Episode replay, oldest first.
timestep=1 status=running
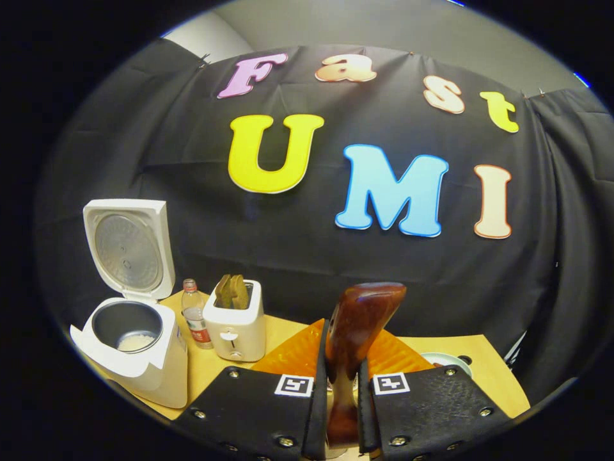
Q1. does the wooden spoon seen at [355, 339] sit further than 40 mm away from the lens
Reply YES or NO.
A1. YES

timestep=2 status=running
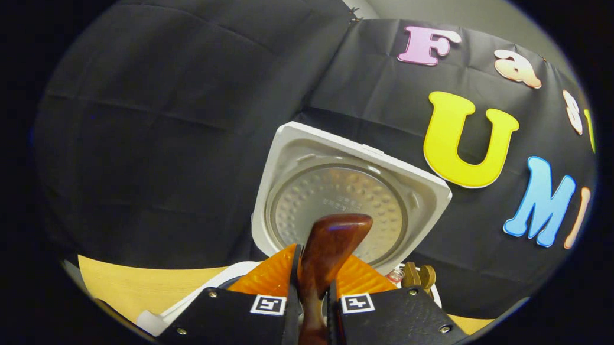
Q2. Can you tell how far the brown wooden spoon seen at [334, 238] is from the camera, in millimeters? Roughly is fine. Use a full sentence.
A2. From where the picture was taken, the brown wooden spoon seen at [334, 238] is about 77 mm away.

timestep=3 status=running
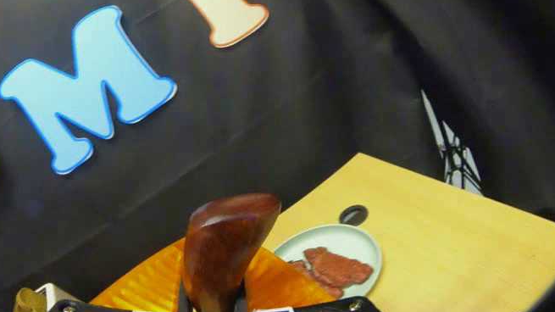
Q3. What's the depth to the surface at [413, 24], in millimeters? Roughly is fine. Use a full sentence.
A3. The surface at [413, 24] appears at a camera distance of 529 mm.

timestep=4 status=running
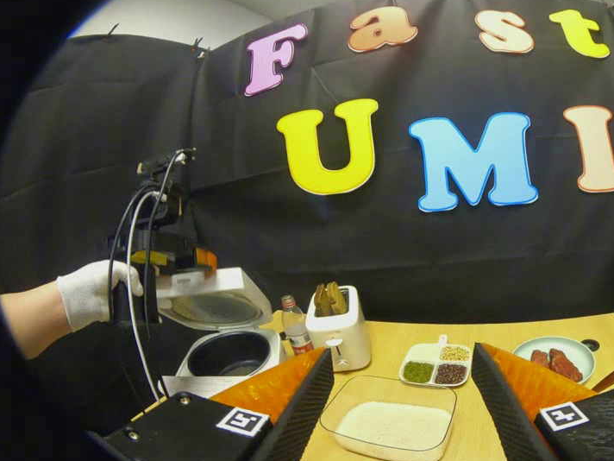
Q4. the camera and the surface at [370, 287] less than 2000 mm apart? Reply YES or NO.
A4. YES

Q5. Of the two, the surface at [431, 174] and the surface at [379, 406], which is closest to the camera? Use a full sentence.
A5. Comparing the surface at [431, 174] and the surface at [379, 406], the smaller distance from the camera belongs to the surface at [379, 406].

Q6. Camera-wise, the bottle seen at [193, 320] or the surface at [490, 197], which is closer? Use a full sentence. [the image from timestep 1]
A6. Of the bottle seen at [193, 320] and the surface at [490, 197], the one in front from the camera's view is the bottle seen at [193, 320].

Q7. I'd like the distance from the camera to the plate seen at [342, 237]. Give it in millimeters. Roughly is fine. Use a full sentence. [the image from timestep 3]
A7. Measured from the camera, the plate seen at [342, 237] is 435 mm away.

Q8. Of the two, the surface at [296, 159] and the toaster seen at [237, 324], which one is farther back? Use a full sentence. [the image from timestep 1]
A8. Of the surface at [296, 159] and the toaster seen at [237, 324], the one with the larger depth is the surface at [296, 159].

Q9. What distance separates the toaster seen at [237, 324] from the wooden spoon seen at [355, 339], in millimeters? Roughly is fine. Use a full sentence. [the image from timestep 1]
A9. The distance separating the toaster seen at [237, 324] and the wooden spoon seen at [355, 339] is roughly 340 mm.

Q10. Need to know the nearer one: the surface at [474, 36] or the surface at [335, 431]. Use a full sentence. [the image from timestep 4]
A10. Depth-wise, of the surface at [474, 36] and the surface at [335, 431], the nearer is the surface at [335, 431].

